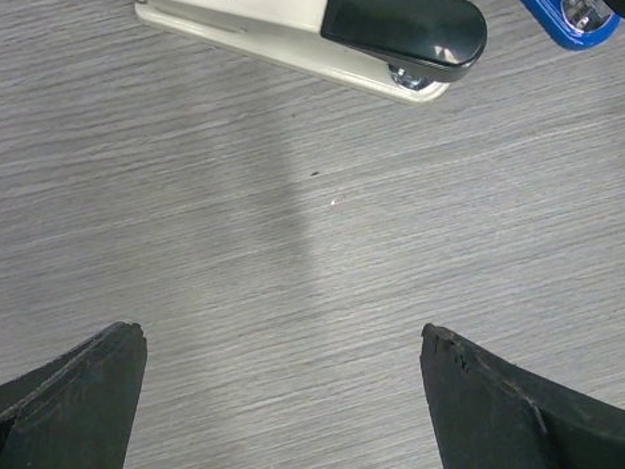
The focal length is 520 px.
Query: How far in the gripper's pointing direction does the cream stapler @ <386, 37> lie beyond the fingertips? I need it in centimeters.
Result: 11.4 cm
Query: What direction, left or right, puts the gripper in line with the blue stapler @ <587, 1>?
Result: Right
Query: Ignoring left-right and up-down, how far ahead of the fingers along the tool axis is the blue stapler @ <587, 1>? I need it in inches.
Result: 6.7 in
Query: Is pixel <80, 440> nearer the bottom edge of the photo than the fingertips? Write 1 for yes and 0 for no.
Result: 1
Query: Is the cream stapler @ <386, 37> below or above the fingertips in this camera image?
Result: Above
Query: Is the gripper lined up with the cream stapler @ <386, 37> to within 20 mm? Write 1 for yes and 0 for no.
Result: 0
